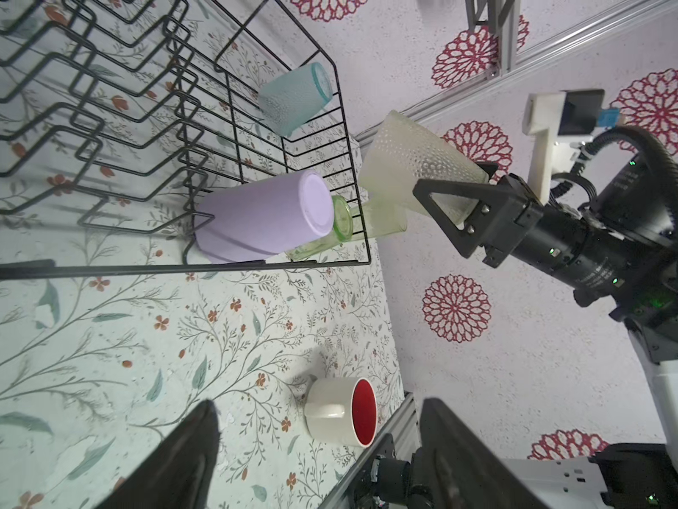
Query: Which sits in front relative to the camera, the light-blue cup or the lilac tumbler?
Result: The lilac tumbler.
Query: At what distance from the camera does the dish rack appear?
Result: ~29.6 centimetres.
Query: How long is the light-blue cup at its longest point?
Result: ~11.6 centimetres.
